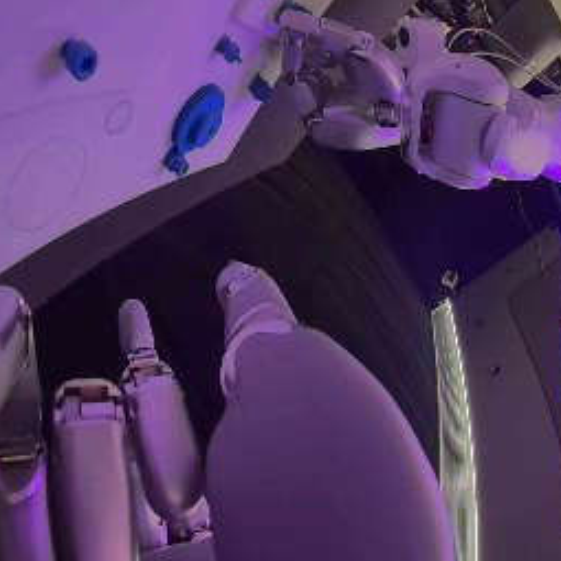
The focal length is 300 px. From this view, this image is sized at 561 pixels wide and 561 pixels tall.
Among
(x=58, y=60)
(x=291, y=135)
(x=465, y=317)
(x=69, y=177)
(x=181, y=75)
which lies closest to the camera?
(x=58, y=60)

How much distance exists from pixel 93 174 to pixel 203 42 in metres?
0.115

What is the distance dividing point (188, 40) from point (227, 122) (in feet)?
0.538

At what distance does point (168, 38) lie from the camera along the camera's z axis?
160 millimetres

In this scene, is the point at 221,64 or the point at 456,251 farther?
the point at 456,251

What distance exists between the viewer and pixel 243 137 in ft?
1.478

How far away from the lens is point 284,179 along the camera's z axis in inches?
67.22

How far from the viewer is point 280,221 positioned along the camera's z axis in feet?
5.107

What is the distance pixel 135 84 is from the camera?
16.1 cm

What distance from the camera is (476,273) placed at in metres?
2.506

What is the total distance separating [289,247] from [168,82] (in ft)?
4.437

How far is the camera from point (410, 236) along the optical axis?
8.275ft

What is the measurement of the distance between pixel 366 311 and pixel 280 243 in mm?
772

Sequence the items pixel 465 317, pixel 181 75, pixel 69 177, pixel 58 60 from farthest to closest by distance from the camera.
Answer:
pixel 465 317 > pixel 181 75 > pixel 69 177 > pixel 58 60

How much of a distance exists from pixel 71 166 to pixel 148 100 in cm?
6.8

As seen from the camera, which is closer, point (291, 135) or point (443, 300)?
point (291, 135)

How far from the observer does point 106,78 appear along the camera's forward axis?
0.133 meters

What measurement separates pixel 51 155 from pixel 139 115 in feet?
0.243

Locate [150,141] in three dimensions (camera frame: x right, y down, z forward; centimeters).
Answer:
(-10.6, -10.1, 23.5)

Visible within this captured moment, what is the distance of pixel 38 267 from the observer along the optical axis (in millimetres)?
202

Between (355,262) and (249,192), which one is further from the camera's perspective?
(355,262)

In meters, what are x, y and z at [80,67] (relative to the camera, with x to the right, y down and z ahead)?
(-0.077, -0.078, 0.098)

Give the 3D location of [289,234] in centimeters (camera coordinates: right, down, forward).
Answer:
(4.8, -19.5, 158.4)
